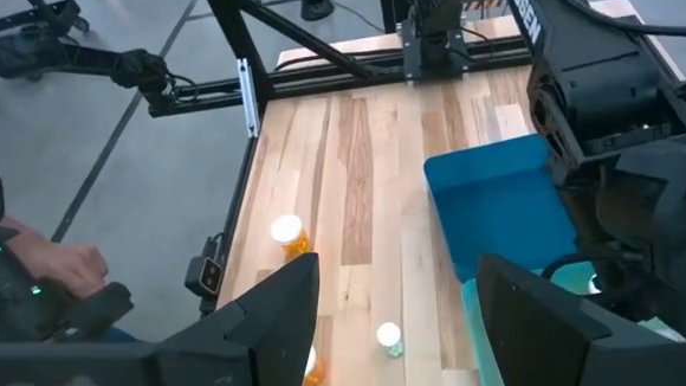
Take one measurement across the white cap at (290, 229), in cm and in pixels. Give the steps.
True size ≈ 4.5 cm
Opposite edges: (271, 229), (302, 229)
Apparent size = 302 − 271 = 31 px
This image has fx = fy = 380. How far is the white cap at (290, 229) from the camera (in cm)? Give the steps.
Depth = focal length × true size / apparent size = 380 × 4.5 / 31 = 55.2 cm
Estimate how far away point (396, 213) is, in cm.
60.5
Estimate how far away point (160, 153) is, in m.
2.220
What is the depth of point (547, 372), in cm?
7.1
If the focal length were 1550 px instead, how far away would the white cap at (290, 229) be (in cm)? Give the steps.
Depth = focal length × true size / apparent size = 1550 × 4.5 / 31 = 225.0 cm
